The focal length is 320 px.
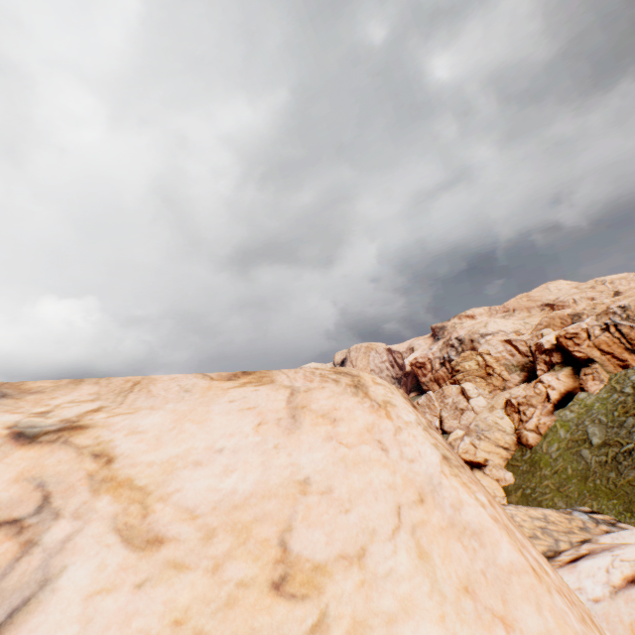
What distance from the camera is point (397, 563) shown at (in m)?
3.46

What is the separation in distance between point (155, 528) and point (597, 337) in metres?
42.5

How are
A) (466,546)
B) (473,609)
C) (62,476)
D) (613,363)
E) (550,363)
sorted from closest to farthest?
(473,609) → (62,476) → (466,546) → (613,363) → (550,363)

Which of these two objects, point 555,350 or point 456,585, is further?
point 555,350

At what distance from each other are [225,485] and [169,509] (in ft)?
2.06

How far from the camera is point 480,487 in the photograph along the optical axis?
16.7 ft

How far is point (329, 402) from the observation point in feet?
19.4

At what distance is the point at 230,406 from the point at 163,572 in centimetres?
236

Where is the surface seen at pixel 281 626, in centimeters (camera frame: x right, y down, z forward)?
(-32, 276, 284)

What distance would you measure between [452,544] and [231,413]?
3.43 m

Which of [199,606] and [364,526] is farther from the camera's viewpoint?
[364,526]

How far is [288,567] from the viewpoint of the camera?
3.22 m

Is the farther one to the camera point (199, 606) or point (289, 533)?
point (289, 533)

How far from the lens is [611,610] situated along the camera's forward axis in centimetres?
518

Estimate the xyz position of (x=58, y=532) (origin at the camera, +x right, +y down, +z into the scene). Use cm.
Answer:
(-253, 209, 310)

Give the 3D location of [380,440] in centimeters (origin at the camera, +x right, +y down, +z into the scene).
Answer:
(105, 203, 527)

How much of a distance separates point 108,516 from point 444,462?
15.2 ft

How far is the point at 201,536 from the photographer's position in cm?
330

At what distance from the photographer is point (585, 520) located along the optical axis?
806cm

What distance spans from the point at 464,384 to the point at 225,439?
45830 millimetres

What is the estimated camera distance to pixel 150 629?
2.66 meters

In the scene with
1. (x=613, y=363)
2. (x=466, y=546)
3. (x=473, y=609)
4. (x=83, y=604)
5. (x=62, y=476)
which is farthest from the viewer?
(x=613, y=363)

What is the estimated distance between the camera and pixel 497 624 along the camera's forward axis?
124 inches
